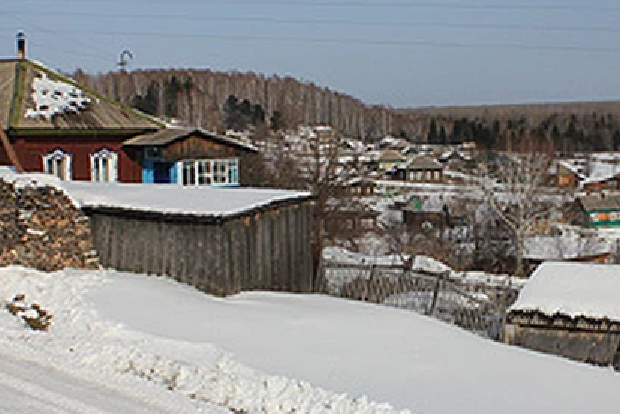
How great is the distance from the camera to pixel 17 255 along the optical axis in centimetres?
2532

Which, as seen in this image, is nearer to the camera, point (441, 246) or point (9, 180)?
point (9, 180)

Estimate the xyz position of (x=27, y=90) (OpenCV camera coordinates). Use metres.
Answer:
(-9.53, -4.00, 38.47)

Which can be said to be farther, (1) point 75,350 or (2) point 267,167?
(2) point 267,167

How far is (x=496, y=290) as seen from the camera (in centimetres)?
3160

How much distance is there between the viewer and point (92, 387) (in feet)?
56.8

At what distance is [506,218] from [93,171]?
80.6 ft

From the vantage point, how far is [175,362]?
1852 cm

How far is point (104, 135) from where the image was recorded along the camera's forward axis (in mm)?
38244

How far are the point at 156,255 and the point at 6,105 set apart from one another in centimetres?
1457

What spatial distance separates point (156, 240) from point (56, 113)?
14182 mm

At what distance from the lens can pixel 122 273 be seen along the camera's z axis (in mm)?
25463

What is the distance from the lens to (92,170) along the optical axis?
38185 mm

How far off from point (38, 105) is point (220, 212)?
15781 millimetres

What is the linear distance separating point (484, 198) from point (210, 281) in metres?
48.8

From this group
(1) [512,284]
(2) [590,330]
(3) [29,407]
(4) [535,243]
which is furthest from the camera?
(4) [535,243]

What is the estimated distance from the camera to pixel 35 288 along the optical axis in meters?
23.0

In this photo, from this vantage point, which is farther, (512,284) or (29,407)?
(512,284)

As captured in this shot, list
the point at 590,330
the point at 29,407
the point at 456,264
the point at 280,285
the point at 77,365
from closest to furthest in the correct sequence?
1. the point at 29,407
2. the point at 77,365
3. the point at 590,330
4. the point at 280,285
5. the point at 456,264

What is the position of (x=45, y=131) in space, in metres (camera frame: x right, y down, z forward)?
(-8.63, -2.53, 37.22)

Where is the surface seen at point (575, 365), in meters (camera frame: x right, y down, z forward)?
(5.19, 3.11, 20.71)

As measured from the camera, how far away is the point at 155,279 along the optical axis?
24891 mm

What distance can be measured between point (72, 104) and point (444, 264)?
1992cm
